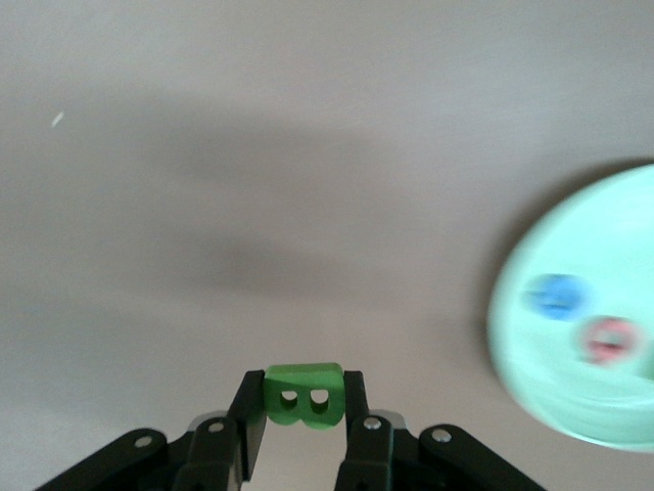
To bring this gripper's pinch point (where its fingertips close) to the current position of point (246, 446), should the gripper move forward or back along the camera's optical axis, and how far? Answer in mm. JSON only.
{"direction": "back", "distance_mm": 41}

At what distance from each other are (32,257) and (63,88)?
132mm

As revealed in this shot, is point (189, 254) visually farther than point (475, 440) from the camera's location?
Yes

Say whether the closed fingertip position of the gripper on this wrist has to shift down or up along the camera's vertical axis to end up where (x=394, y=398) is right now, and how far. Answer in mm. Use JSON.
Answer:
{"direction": "down", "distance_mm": 60}

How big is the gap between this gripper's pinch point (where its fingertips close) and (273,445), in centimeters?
20.8

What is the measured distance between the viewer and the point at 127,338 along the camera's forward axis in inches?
12.49

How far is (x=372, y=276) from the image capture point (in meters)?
0.283

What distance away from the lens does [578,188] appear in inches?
9.93

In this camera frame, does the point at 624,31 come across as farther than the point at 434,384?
No

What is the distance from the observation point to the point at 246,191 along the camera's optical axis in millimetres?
273

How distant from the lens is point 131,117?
26.5cm

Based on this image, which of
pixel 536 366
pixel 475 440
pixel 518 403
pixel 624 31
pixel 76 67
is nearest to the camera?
pixel 475 440

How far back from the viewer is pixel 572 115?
240 millimetres

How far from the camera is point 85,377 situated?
0.333 metres

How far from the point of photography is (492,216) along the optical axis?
26.2 centimetres

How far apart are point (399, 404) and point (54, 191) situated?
30.5 centimetres

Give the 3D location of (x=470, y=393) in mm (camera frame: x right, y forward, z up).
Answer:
(109, 303, -113)

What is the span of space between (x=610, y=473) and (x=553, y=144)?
0.873ft

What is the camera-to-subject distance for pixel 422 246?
273 millimetres

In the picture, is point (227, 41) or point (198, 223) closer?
point (227, 41)

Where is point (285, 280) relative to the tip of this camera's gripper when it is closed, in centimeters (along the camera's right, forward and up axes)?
(-2.1, 12.6, 3.5)

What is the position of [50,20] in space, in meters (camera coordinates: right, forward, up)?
(-0.178, 0.251, 0.145)

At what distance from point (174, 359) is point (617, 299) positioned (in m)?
0.331

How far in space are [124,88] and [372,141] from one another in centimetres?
16.8

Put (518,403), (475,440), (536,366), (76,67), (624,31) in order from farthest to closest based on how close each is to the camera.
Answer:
1. (518,403)
2. (536,366)
3. (76,67)
4. (624,31)
5. (475,440)

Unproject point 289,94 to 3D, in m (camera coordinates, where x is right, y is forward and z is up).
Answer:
(-0.025, 0.252, 0.097)

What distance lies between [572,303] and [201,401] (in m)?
0.294
